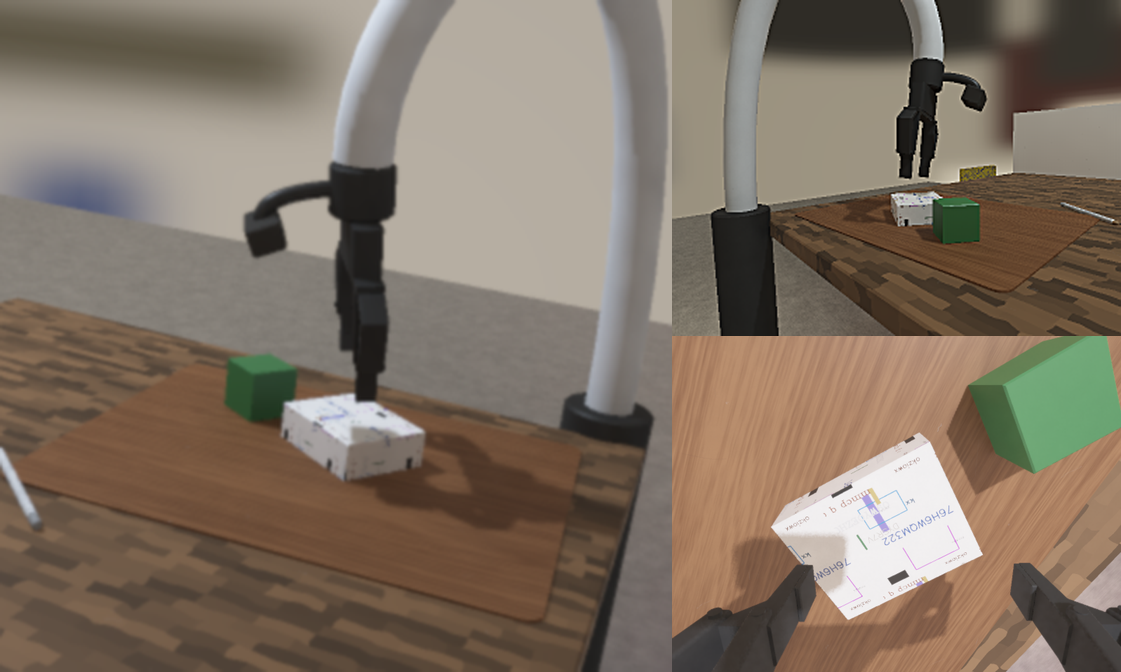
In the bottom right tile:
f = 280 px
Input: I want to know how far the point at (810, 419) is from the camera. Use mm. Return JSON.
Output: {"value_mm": 166}
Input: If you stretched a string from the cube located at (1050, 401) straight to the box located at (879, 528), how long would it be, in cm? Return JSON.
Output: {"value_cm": 10.6}
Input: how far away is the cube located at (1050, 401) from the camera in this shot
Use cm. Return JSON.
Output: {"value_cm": 12.9}
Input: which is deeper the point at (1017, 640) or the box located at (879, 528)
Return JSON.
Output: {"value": "point at (1017, 640)"}
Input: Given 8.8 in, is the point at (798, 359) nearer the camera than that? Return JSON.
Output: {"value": true}
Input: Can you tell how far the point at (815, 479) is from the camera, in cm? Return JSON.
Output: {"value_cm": 18.1}
